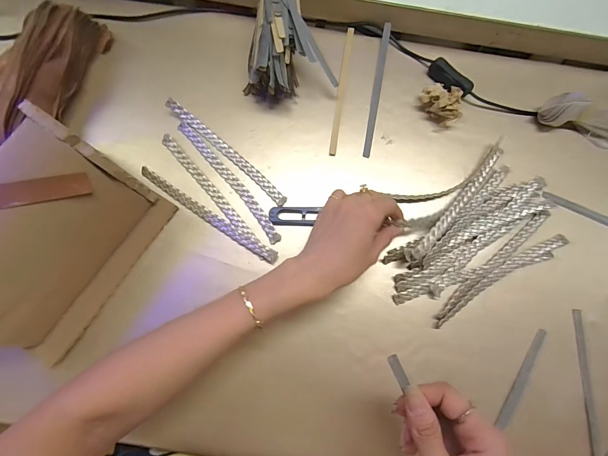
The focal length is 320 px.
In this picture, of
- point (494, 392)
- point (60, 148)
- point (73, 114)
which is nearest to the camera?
point (60, 148)

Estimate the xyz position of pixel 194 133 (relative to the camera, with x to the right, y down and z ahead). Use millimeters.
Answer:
(-134, -116, 390)

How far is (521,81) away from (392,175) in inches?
8.80

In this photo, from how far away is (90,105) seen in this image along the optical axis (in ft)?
1.299

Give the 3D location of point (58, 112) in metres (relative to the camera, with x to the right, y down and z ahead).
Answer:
(-0.289, -0.136, 0.373)

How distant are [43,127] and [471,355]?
46.8 cm

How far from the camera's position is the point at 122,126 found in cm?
39.3

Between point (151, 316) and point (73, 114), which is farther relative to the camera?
point (73, 114)

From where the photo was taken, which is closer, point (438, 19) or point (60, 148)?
point (60, 148)

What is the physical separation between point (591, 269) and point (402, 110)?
0.287 metres

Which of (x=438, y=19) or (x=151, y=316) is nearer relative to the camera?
(x=151, y=316)

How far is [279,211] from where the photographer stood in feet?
1.208

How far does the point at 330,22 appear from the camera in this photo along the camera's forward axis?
1.408 ft

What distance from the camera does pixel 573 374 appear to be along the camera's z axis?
1.126 ft

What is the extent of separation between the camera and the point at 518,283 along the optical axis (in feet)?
1.172

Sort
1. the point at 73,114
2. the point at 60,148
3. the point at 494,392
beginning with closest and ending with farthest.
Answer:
1. the point at 60,148
2. the point at 494,392
3. the point at 73,114

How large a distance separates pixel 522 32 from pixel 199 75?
427 mm

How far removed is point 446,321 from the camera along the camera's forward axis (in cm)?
34.9

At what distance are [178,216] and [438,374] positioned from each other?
0.338m

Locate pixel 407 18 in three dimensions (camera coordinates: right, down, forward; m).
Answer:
(0.139, -0.281, 0.425)

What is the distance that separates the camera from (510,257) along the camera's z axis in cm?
36.3

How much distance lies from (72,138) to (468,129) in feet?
1.421

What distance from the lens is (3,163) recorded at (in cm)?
27.3
